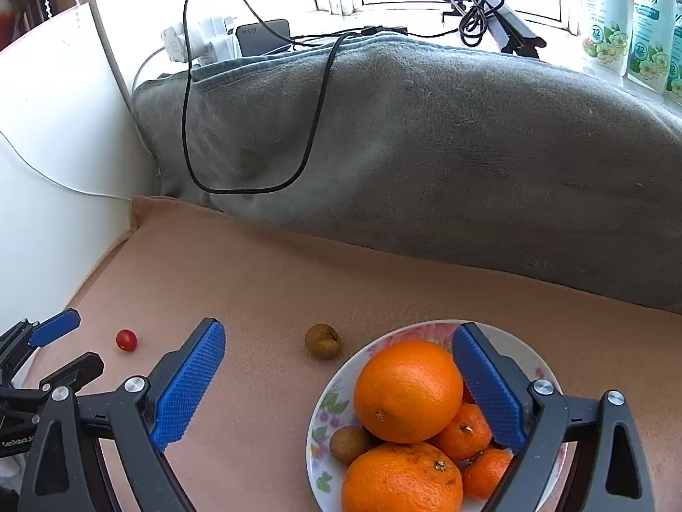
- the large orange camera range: 13.2 centimeters
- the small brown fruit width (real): 3.0 centimeters
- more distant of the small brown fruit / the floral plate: the small brown fruit
